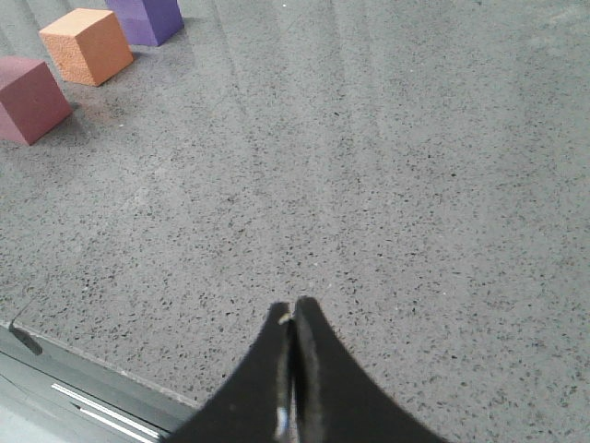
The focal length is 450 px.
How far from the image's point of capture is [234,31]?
570mm

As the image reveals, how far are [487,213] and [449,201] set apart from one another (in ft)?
0.08

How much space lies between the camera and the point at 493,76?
0.42 metres

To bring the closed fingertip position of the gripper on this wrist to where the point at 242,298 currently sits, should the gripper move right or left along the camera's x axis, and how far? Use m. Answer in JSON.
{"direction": "left", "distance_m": 0.034}

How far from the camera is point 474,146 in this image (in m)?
0.35

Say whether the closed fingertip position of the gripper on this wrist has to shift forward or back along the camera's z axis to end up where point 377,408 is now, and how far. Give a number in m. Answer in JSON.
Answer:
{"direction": "back", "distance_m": 0.048}

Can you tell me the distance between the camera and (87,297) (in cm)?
30.4

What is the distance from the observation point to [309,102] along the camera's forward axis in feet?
1.42

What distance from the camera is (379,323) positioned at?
260 mm

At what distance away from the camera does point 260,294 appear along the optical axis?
0.938 ft

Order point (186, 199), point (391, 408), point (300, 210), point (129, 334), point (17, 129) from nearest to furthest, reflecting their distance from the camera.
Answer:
point (391, 408)
point (129, 334)
point (300, 210)
point (186, 199)
point (17, 129)

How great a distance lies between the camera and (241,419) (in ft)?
0.22

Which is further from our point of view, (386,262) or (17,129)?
(17,129)

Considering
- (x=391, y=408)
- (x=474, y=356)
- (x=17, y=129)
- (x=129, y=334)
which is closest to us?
(x=391, y=408)

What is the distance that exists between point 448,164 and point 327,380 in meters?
0.30

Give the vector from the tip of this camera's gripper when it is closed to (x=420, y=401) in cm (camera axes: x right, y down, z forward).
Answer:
(6.1, 6.3, 11.1)

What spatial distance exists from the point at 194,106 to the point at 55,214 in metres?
0.17

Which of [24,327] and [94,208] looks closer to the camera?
[24,327]

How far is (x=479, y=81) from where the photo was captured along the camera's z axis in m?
0.42

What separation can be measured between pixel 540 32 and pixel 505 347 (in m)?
0.36

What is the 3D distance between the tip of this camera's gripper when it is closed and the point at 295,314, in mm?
15

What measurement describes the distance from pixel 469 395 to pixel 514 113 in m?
0.25

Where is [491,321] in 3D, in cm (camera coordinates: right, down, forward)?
(11.0, 6.1, 25.2)

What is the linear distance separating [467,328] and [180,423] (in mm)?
181

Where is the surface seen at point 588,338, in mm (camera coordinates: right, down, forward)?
(154, 66, 238)

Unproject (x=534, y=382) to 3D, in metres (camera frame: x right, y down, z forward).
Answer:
(0.120, 0.085, 0.226)

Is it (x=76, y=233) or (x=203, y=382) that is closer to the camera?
(x=203, y=382)
